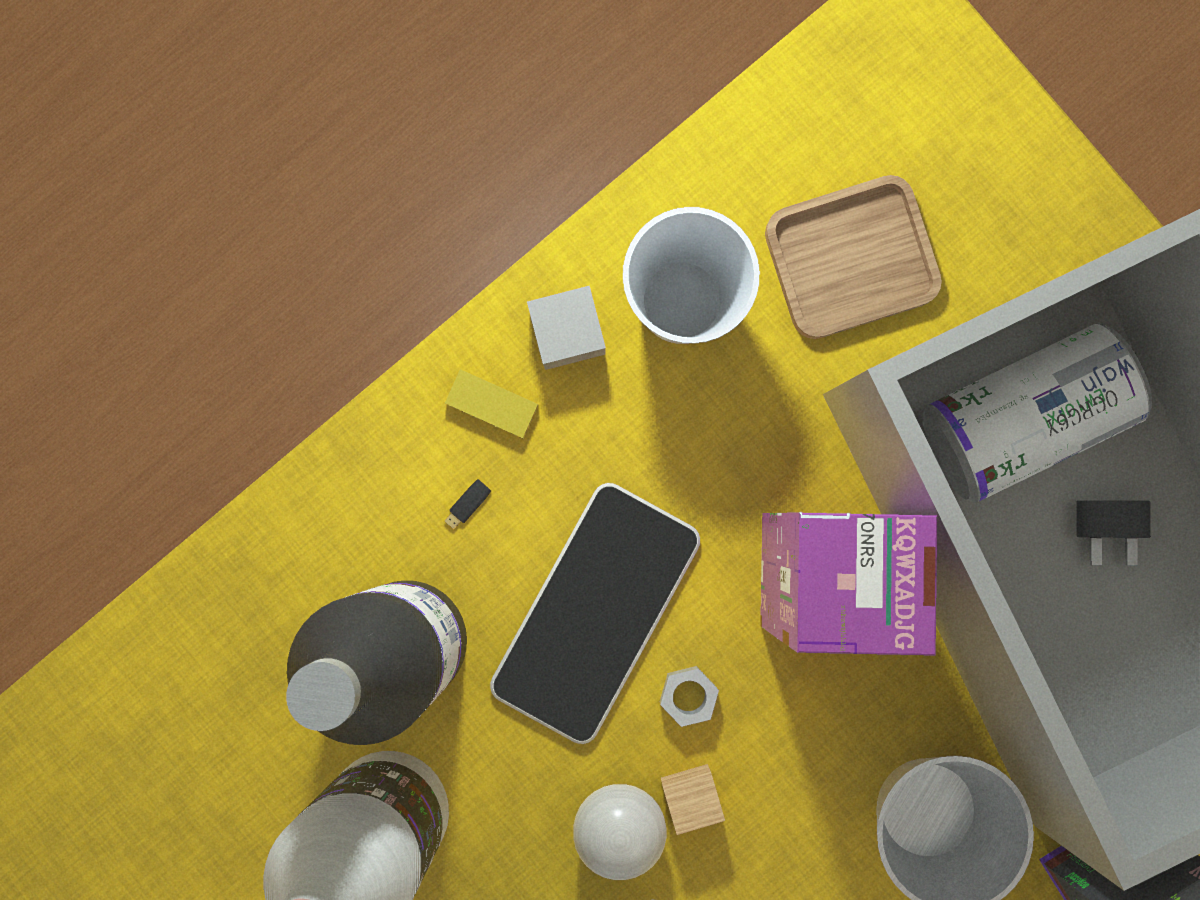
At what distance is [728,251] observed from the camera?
0.927 m

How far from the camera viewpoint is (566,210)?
190.2 centimetres

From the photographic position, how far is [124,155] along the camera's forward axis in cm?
190.6

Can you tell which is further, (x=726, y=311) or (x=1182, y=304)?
(x=726, y=311)

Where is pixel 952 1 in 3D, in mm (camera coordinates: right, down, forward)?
(225, -286, 1005)

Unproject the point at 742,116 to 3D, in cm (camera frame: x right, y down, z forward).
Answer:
(9.1, -21.2, 100.2)

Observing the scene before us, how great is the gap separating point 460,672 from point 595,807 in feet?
0.401

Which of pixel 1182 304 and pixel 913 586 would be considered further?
pixel 1182 304

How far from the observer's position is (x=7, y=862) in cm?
98.4

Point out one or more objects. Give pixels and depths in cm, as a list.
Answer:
- plug (467,503): 98.7 cm
- can (1037,412): 92.5 cm

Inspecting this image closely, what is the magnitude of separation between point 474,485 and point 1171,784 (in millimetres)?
448

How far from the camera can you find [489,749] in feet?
3.237

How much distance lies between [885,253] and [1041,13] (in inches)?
41.80

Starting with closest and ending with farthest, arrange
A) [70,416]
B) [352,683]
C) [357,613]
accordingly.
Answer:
[352,683]
[357,613]
[70,416]

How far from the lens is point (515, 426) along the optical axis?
3.224ft

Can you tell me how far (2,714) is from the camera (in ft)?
3.242

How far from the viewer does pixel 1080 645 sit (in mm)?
985

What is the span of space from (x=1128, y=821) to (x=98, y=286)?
142.1cm
